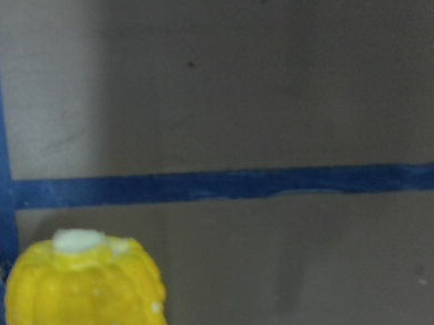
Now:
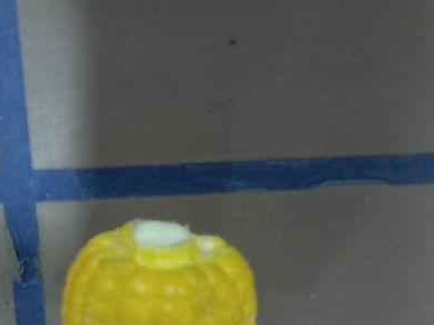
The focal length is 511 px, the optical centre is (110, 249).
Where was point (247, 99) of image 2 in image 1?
[207, 115]
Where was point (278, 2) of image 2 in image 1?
[232, 27]
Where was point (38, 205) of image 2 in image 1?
[17, 213]
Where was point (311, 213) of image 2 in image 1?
[271, 219]
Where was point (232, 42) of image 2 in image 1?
[191, 64]
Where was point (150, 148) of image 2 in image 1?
[119, 160]
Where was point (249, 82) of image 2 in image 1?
[208, 99]
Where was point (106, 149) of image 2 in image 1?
[79, 161]
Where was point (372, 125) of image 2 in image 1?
[325, 137]
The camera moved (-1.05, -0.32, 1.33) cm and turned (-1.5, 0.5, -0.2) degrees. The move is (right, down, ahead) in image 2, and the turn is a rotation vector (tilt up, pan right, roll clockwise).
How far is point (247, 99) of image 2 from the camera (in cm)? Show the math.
Match in image 1: (207, 115)
Lens distortion: small
Corrected for the turn = (207, 115) rotated by (1.5, -0.5, 0.2) degrees = (204, 101)
Shift in x = 204 − 247 = -43 px
Pixels from centre = 204 − 110 = 94 px
Depth = (focal length × move right − pixels from centre × move ahead) ÷ shift = (511 × (-1.05) − 94 × 1.33) ÷ (-43) = (-536.55 − 125.02) ÷ (-43) = -661.57 ÷ (-43) = 15.4 cm
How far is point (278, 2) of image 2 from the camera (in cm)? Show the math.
Match in image 1: (232, 27)
Lens distortion: small
Corrected for the turn = (232, 27) rotated by (1.5, -0.5, 0.2) degrees = (230, 12)
Shift in x = 230 − 278 = -48 px
Pixels from centre = 230 − 110 = 120 px
Depth = (focal length × move right − pixels from centre × move ahead) ÷ shift = (511 × (-1.05) − 120 × 1.33) ÷ (-48) = (-536.55 − 159.6) ÷ (-48) = -696.15 ÷ (-48) = 14.5 cm
